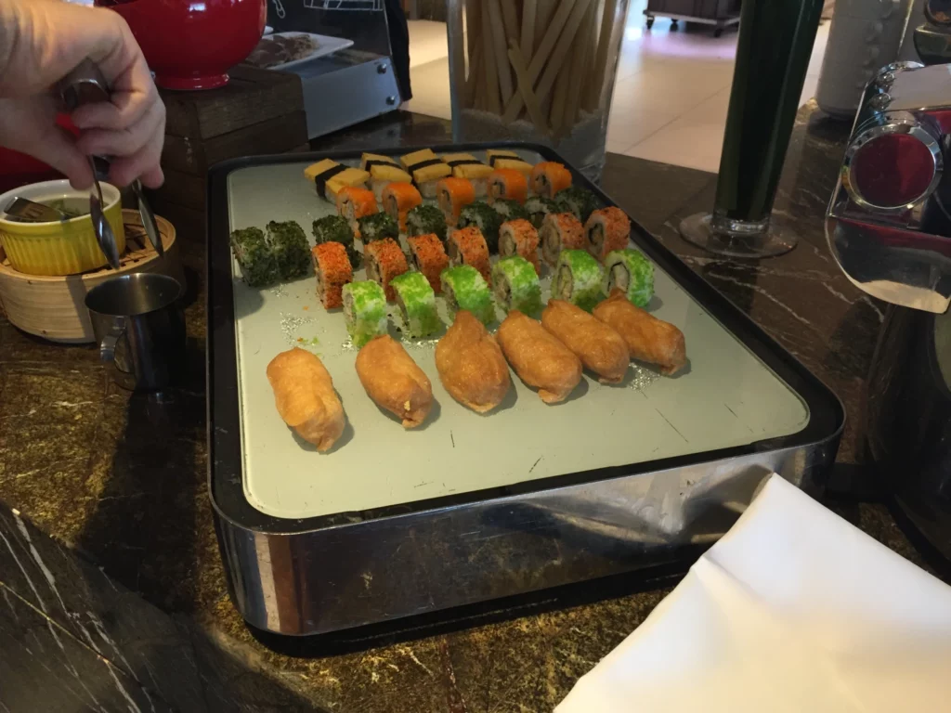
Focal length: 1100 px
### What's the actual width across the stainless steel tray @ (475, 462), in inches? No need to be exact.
14

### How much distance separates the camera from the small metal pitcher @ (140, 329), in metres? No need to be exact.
0.73

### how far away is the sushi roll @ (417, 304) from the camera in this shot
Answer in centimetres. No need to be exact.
76

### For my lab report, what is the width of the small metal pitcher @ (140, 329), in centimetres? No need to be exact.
6

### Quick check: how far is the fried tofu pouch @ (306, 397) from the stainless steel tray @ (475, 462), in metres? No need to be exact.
0.11

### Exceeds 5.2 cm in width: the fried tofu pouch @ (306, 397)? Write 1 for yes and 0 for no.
0

